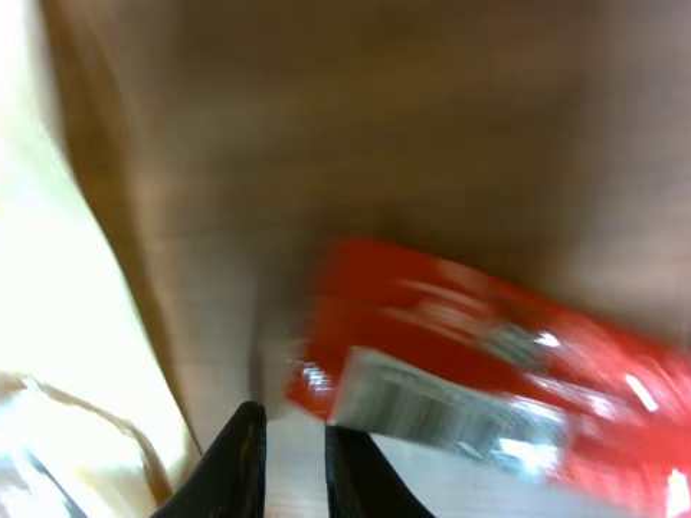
**Question:** Is pixel (87,84) less than 3.7 cm out from the lens?
**Answer:** nope

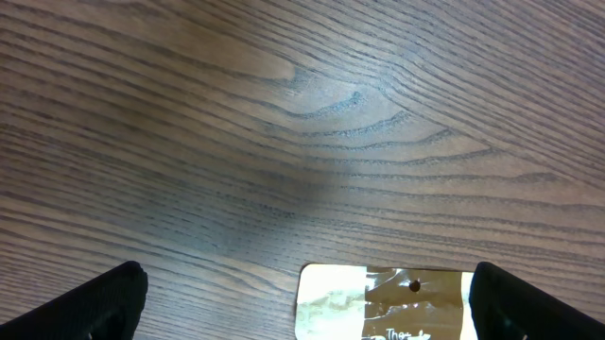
**Question:** Is pixel (114,217) less than 9 cm out from the lens?
**Answer:** nope

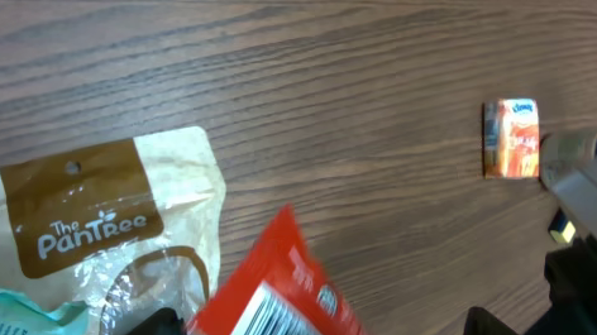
**Question:** Is pixel (395,61) less than 24 cm out from the lens?
**Answer:** nope

